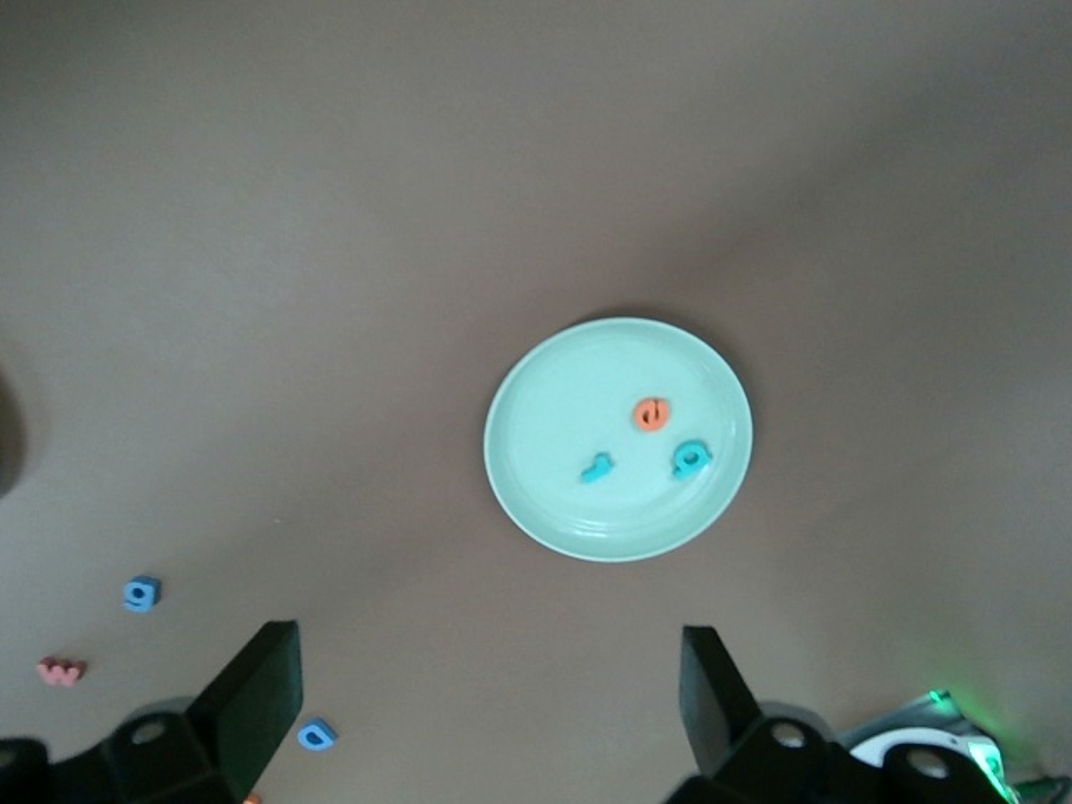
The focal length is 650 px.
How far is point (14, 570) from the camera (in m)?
0.55
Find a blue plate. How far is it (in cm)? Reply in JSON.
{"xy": [600, 486], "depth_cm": 51.3}
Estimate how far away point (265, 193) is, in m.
0.43
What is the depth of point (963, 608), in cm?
56.8
